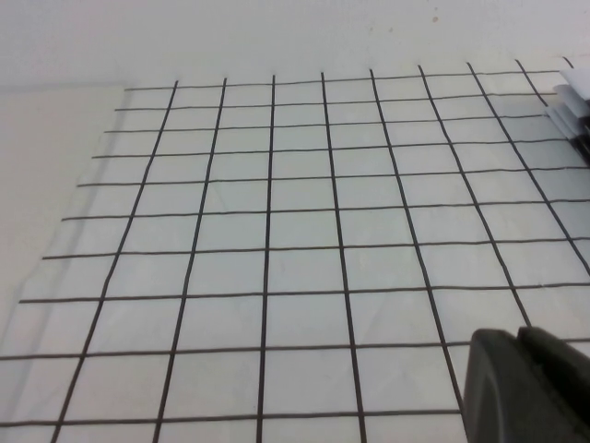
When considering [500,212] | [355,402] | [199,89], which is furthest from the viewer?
[199,89]

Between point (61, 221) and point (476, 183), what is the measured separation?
33.9 centimetres

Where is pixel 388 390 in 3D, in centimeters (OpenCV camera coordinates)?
(5.4, 9.0, 30.9)

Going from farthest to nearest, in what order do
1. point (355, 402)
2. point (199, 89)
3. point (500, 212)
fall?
point (199, 89), point (500, 212), point (355, 402)

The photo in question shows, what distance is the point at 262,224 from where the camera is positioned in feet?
1.419

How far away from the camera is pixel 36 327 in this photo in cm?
36.8

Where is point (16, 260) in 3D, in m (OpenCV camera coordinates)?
(-0.206, 0.024, 0.421)

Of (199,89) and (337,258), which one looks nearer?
(337,258)

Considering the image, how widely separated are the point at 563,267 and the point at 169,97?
42.9 cm

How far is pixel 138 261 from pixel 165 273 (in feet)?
0.087

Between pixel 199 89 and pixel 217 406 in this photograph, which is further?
pixel 199 89

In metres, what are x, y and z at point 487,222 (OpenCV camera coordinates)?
(0.146, -0.004, 0.418)

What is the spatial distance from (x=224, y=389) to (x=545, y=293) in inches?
8.29

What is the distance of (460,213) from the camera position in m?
0.429

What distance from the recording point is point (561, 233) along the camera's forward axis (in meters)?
0.406

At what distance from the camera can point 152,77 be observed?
0.630m

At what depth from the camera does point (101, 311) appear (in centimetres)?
37.4

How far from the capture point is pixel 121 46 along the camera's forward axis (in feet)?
1.991

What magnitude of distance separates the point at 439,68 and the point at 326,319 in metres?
0.387

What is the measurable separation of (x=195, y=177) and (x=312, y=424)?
0.261 metres

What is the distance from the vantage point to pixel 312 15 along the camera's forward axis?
0.583 meters

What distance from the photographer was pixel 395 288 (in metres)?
0.371

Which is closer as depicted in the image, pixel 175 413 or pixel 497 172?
pixel 175 413
